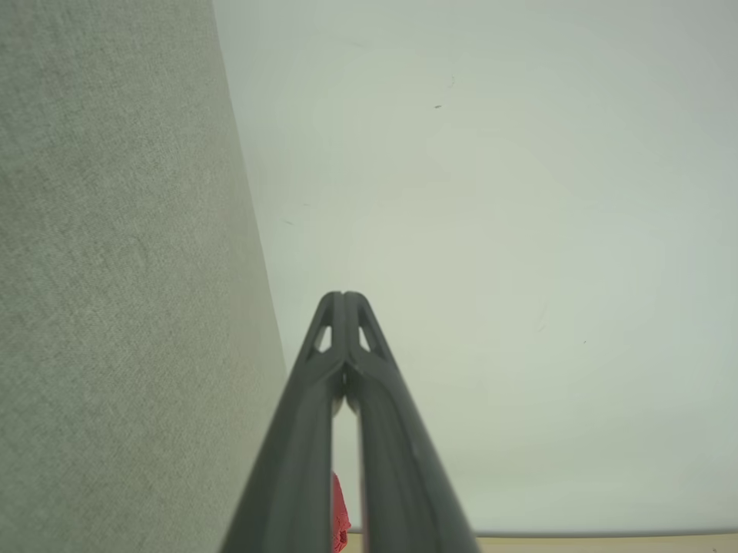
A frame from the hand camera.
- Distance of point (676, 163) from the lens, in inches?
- About 20.0 inches
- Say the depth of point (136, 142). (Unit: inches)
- About 7.9 inches
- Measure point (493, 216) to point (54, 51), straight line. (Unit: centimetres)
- About 50.4 centimetres
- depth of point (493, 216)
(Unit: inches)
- About 21.4 inches
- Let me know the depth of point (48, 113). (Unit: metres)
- About 0.141 metres
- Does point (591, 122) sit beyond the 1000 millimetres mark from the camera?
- No
